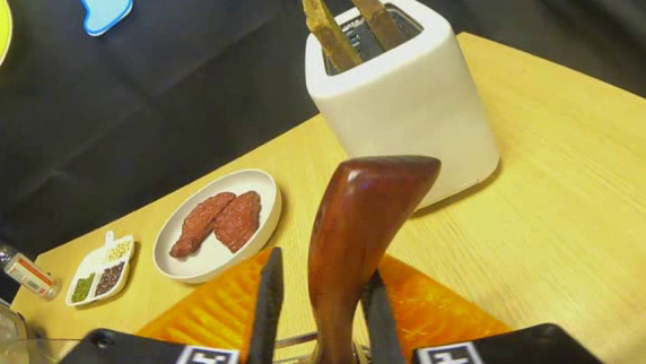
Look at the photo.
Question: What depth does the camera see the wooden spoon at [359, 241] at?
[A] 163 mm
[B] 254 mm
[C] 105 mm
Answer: C

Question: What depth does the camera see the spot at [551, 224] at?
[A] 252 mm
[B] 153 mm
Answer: A

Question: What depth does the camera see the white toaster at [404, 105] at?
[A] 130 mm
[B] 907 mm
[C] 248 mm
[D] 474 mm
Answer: C

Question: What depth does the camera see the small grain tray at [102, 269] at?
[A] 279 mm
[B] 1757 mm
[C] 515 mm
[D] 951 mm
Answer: C

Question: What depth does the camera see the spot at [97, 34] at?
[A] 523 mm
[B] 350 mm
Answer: A

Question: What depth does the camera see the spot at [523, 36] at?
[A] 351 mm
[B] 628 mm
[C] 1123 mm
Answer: B

